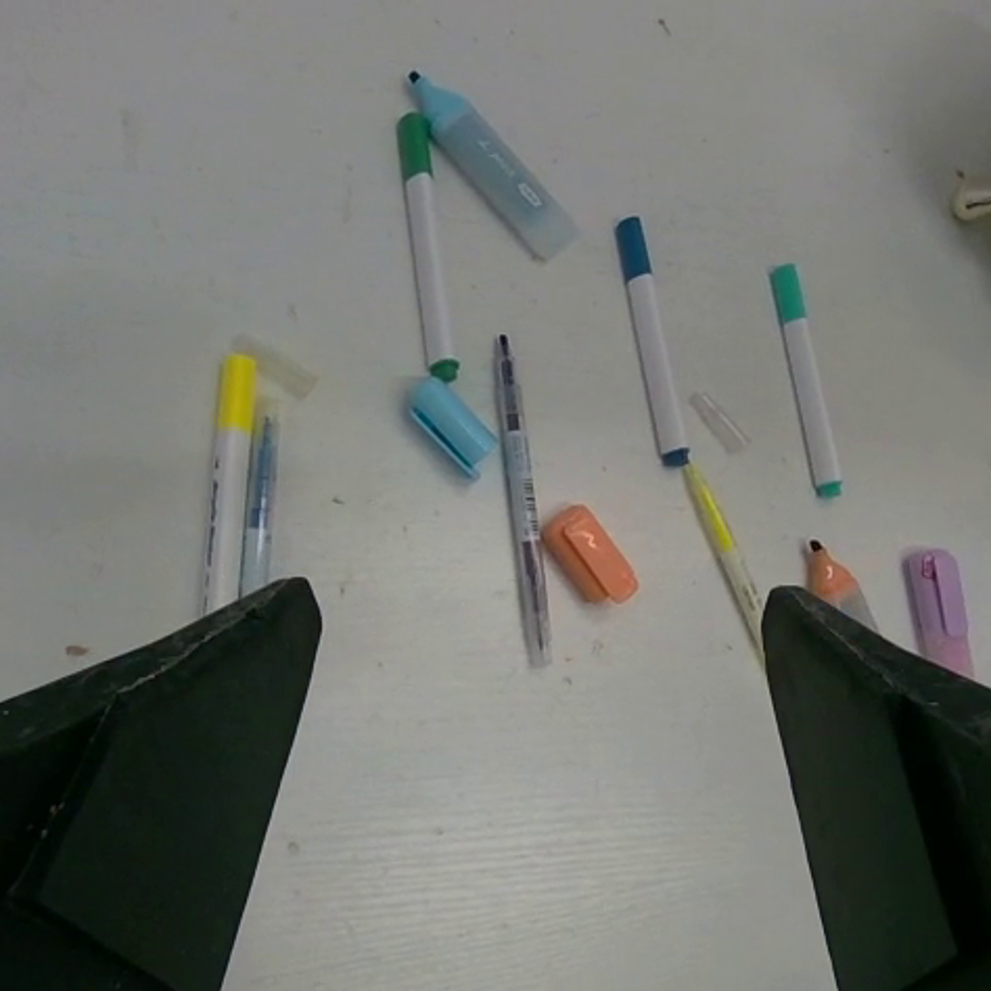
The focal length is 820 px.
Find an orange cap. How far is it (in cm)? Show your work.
Position in the image: (578, 542)
Edge pixels: (557, 514), (622, 601)
Apparent size = √((622 - 557)² + (601 - 514)²) = 109 px
True size ≈ 4.6 cm
Depth = focal length × true size / apparent size = 820 × 4.6 / 109 = 34.6 cm
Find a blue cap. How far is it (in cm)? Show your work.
Position in the image: (452, 427)
Edge pixels: (415, 387), (481, 456)
Apparent size = √((481 - 415)² + (456 - 387)²) = 95 px
True size ≈ 3.9 cm
Depth = focal length × true size / apparent size = 820 × 3.9 / 95 = 33.7 cm
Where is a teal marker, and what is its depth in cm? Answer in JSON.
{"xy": [410, 130], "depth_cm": 36.3}
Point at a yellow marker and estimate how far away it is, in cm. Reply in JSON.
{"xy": [709, 513], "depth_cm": 38.6}
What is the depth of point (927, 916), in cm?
8.3
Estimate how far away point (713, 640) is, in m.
0.38
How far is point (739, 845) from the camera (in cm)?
36.6
